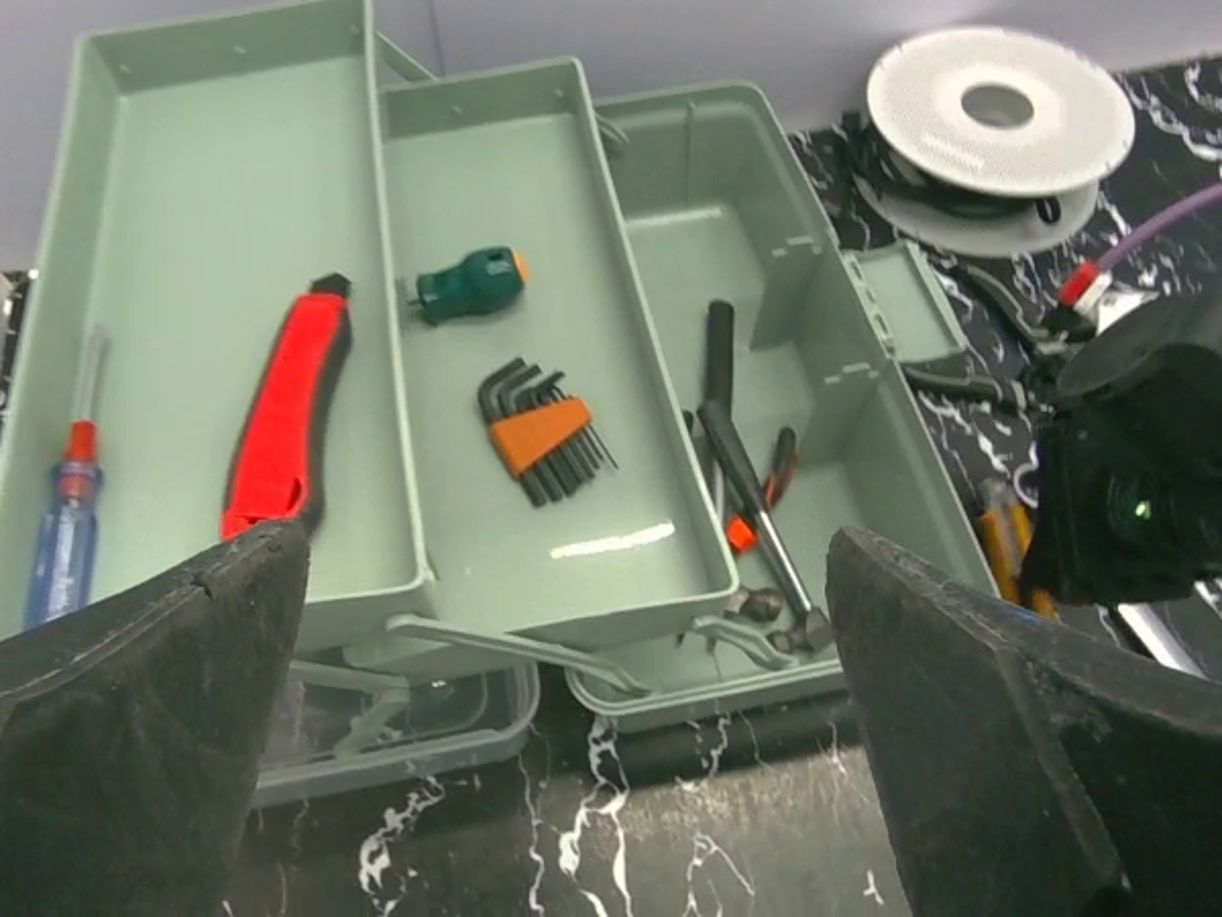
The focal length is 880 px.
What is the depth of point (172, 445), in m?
0.395
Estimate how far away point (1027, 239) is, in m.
0.687
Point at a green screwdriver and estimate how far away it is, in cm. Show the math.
Pixel: (475, 286)
Opposite edges: (419, 311), (523, 264)
Apparent span = √((523 − 419)² + (311 − 264)²) = 114 px
Real span ≈ 6.4 cm
Depth = focal length × real span ÷ apparent span = 880 × 6.4 ÷ 114 = 49.4 cm
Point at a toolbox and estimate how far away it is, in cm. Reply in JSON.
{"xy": [259, 172], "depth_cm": 48.7}
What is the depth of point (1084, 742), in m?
0.075
